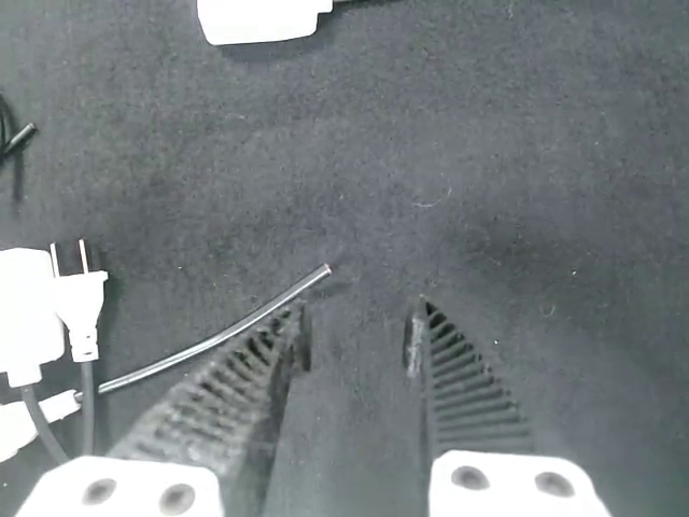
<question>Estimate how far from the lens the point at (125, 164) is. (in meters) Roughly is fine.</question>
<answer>0.22</answer>
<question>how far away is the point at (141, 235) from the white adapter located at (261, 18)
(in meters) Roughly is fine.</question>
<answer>0.10</answer>
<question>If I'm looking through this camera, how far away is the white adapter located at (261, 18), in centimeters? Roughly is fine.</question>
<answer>20</answer>
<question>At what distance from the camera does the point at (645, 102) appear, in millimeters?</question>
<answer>204</answer>
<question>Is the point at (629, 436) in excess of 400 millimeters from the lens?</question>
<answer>no</answer>
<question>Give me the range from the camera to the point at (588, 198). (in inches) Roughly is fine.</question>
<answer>8</answer>
